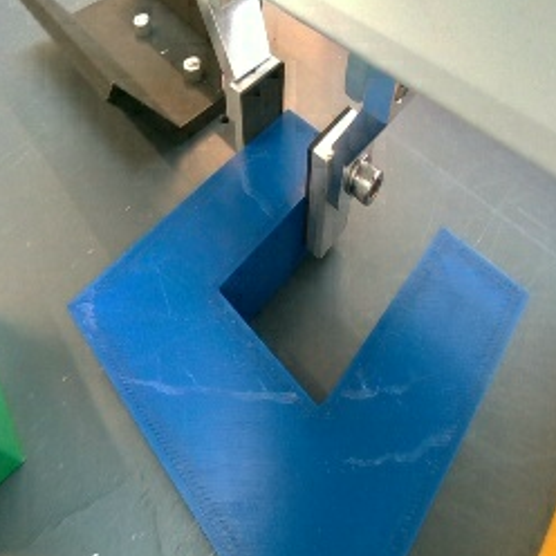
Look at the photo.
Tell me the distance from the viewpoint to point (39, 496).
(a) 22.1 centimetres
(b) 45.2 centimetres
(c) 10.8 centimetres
(c)

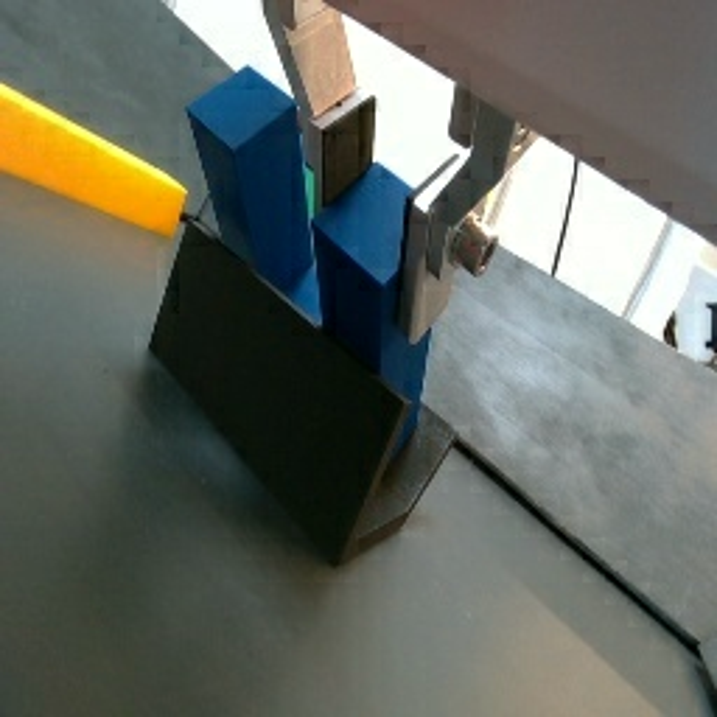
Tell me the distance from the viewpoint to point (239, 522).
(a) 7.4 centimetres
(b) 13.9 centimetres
(b)

